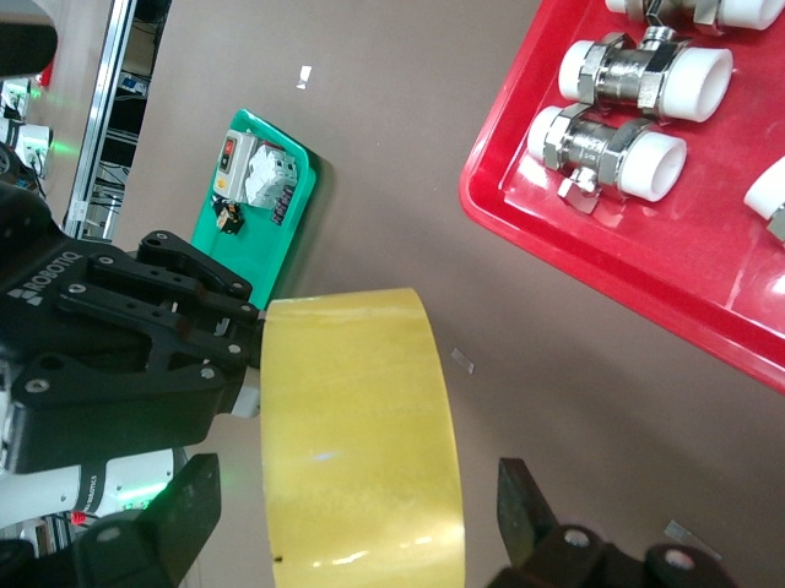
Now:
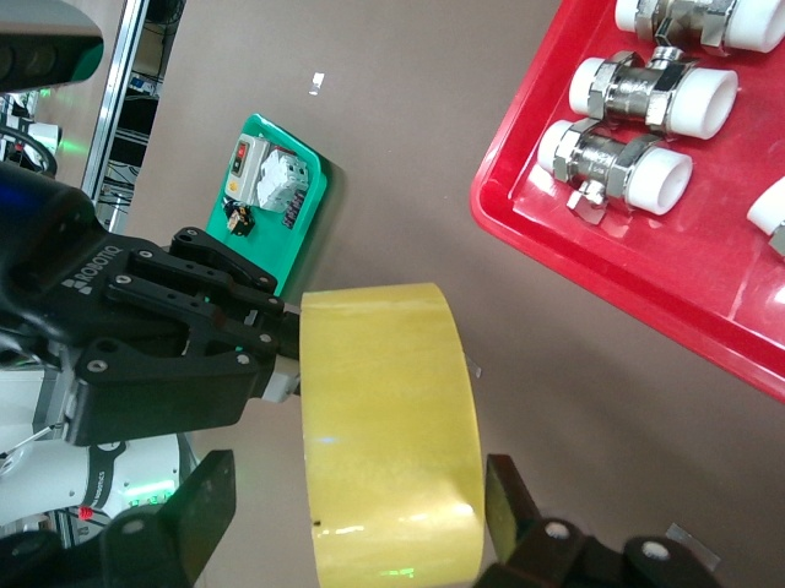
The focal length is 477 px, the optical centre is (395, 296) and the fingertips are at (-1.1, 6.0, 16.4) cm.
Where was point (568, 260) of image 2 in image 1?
[561, 251]
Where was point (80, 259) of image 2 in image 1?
[31, 266]
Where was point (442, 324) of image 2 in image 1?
[419, 334]
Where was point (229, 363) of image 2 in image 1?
[192, 378]
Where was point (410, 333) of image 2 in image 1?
[383, 345]
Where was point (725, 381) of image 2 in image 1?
[724, 373]
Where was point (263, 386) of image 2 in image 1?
[231, 401]
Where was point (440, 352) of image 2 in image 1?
[416, 365]
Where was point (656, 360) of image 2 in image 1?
[653, 353]
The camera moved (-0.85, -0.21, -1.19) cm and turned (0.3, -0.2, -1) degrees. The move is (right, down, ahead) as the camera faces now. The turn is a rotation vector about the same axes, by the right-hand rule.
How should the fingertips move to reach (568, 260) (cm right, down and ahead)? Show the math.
Match in image 1: (561, 251)
Lens distortion: small
Corrected for the turn = (561, 251) rotated by (-0.3, 0.2, 1) degrees = (564, 256)
Disparity in x = 564 − 568 = -4 px, too small to triangulate
Estimated depth ≈ 37.2 cm
Right of the camera = (x − centre x) × depth ÷ focal length = (568 − 395) × 37.2 ÷ 477 = 13.5 cm
Down from the camera = (y − centre y) × depth ÷ focal length = (260 − 296) × 37.2 ÷ 477 = -2.8 cm
Offset = (right, down, depth) − fingertips = (13.5, -2.8, 37.2) − (-1.1, 6.0, 16.4) = (14.6, -8.8, 20.8) cm
If I closed now, would that point be between the fingertips? no
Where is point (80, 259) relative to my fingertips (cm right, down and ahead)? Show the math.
Match in image 1: (31, 266)
Lens distortion: small
Corrected for the turn = (31, 266) rotated by (-0.3, 0.2, 1) degrees = (34, 262)
Disparity in x = 34 − 80 = -46 px
Pixels from centre = 34 − 395 = -361 px
Depth = (focal length × move right − pixels from centre × move ahead) ÷ disparity = (477 × (-0.85) − (-361) × (-1.19)) ÷ (-46) = (-405.45 − 429.59) ÷ (-46) = -835.04 ÷ (-46) = 18.2 cm
Right of the camera ≈ -12.2 cm
Down from the camera ≈ -1.4 cm
Offset = (right, down, depth) − fingertips = (-12.2, -1.4, 18.2) − (-1.1, 6.0, 16.4) = (-11.1, -7.4, 1.8) cm
If I closed now, would that point be between the fingertips? no
